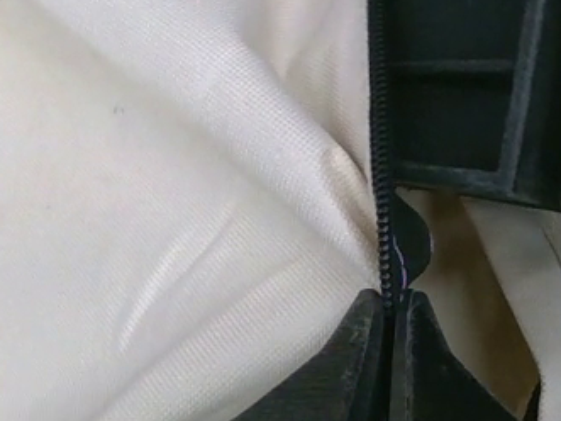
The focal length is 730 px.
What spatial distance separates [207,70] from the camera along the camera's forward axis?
0.584 feet

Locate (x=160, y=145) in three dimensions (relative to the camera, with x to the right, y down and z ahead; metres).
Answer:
(-0.032, -0.018, 0.212)

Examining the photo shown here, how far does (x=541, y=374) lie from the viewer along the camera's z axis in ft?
0.65

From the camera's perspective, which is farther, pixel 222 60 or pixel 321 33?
pixel 321 33

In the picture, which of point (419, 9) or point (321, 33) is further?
point (321, 33)

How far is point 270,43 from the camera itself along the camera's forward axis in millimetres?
201

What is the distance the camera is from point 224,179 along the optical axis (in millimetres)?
202

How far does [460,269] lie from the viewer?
203 mm

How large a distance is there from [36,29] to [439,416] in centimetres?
18.7

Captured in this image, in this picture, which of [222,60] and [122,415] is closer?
[222,60]

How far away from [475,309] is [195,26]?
0.11 m

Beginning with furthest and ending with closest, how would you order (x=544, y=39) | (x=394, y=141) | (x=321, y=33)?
(x=321, y=33), (x=394, y=141), (x=544, y=39)

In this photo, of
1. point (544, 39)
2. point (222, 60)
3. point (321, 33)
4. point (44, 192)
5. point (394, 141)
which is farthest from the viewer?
point (44, 192)

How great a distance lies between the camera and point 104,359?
21.7 cm

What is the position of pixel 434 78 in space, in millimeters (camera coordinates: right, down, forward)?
(32, -27, 150)

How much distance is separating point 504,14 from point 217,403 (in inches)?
4.78

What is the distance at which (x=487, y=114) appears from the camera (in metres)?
0.14

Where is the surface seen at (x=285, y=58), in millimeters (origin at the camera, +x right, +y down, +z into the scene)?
(2, -41, 202)

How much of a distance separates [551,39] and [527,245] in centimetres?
9.0

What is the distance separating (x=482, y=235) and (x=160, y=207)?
0.09m

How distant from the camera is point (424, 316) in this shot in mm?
122

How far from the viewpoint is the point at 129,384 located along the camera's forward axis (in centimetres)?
21.3

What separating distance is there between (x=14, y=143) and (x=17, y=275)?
0.04 metres
